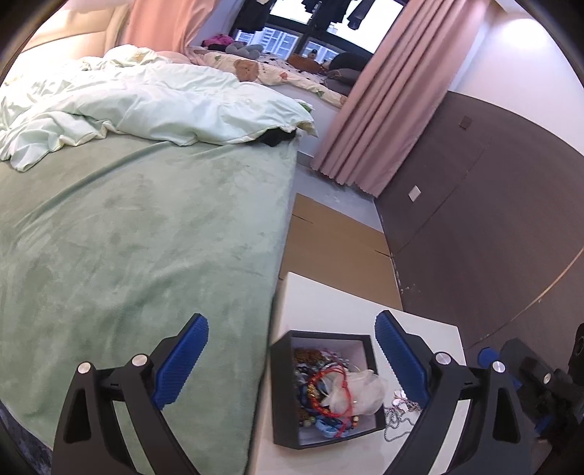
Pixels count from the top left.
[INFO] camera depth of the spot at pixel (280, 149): 26 inches.
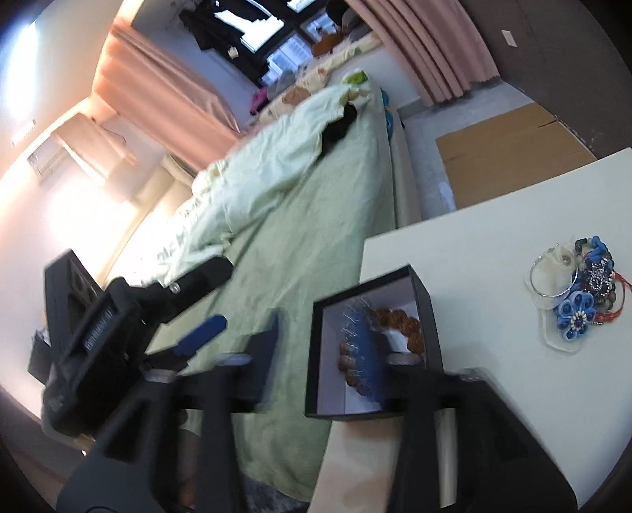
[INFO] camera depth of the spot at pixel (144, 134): 76 inches.
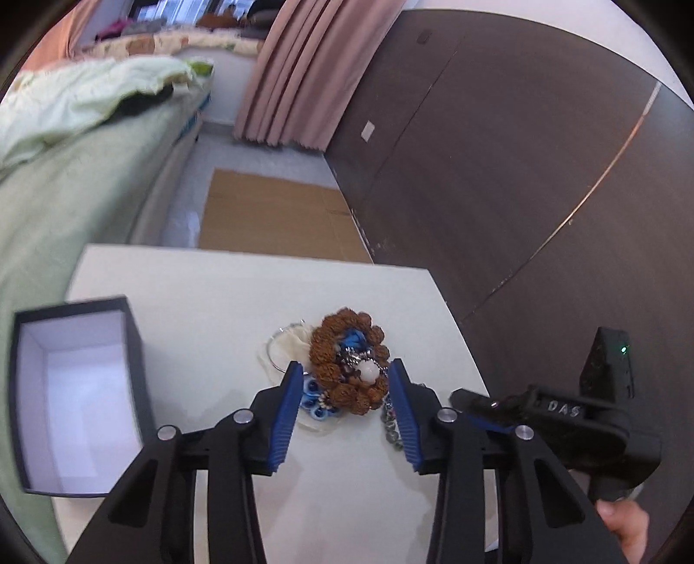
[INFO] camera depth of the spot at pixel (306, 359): 9 inches.
